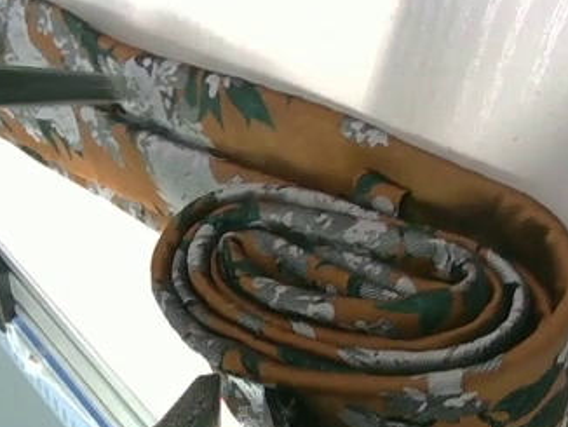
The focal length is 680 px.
I need to know: is the surface at <131, 201> over 0.44 m from the camera? Return a boolean.
false

I need to know: is the surface at <94, 283> over 0.2 m from the camera? Return a boolean.
true

I need to know: is the surface at <328, 284> over 0.11 m from the camera? Return a boolean.
true

I need to know: is the surface at <288, 49> over 0.14 m from the camera? Return a boolean.
true

I need to know: is the surface at <331, 363> over 0.3 m from the camera? Return a boolean.
false

I need to know: is the surface at <246, 2> over 0.3 m from the camera? Return a boolean.
false

Need depth of the surface at <206, 189> from the camera.
0.196 m

Find the distance between the surface at <246, 2> and the surface at <288, 49>.
0.018 m

